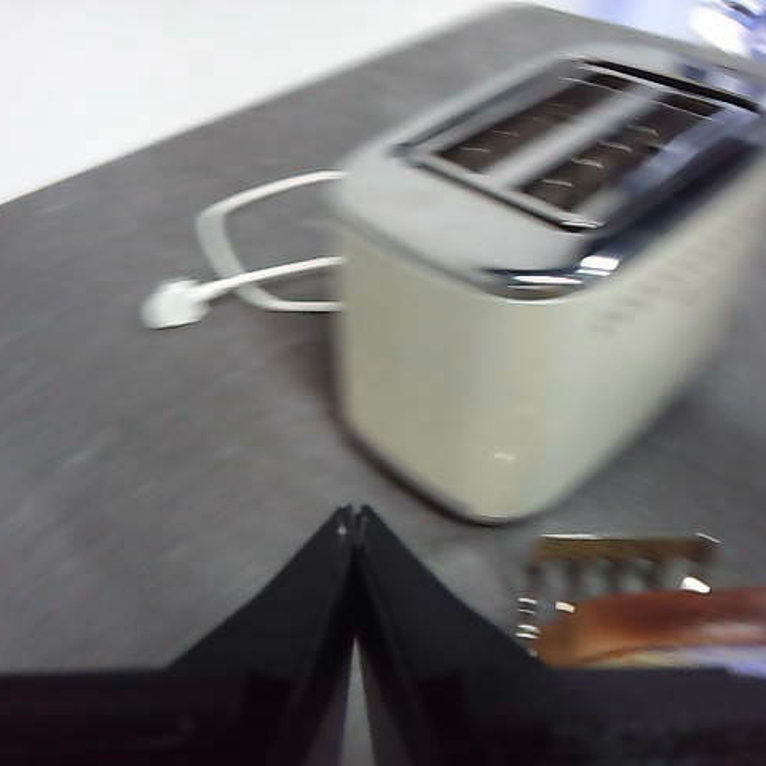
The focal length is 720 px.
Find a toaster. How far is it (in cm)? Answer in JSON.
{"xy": [544, 238], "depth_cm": 29.9}
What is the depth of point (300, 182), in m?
0.702
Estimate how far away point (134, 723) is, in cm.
5.3
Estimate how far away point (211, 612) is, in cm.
38.4
